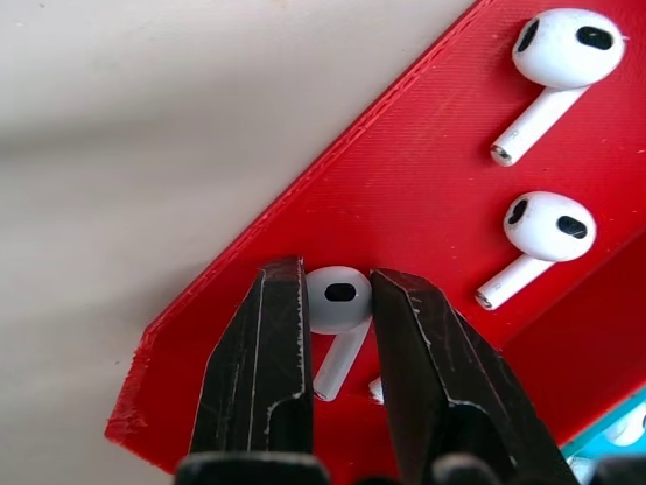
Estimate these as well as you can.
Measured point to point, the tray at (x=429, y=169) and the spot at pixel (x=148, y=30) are 0.06 m apart.
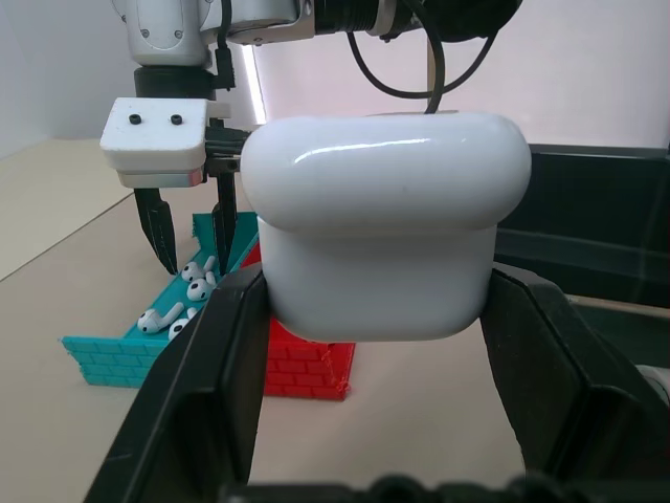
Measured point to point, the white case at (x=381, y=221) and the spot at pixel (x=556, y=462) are 0.05 m apart.
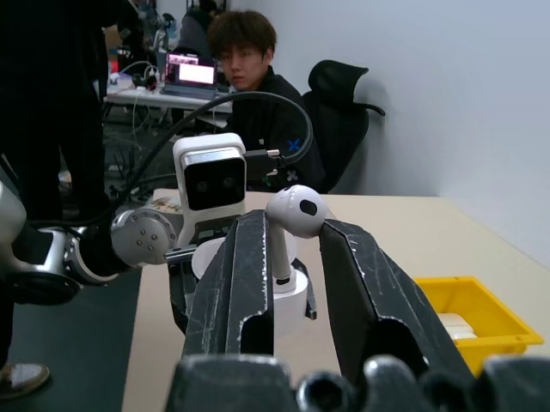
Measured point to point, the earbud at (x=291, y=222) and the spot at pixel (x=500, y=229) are 0.85 m apart.
